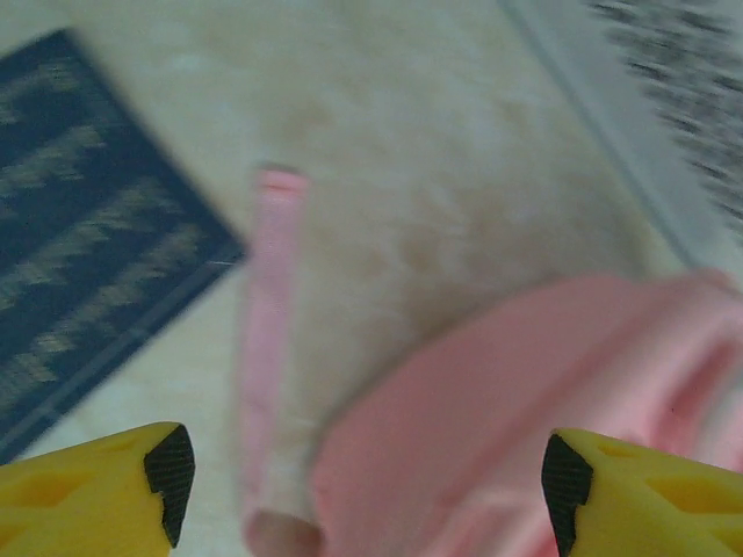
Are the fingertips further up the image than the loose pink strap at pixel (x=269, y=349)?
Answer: No.
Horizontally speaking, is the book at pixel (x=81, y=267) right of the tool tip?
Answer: No.
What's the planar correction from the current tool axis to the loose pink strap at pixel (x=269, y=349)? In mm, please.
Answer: You'd move 55 mm to the left and 76 mm down.
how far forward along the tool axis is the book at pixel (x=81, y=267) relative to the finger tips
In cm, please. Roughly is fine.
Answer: 12 cm from the fingertips.
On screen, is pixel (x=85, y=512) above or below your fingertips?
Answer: Pixel (x=85, y=512) appears below the fingertips in the 2D image.
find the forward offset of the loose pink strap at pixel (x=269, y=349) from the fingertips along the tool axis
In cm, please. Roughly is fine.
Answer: Approx. 15 cm.
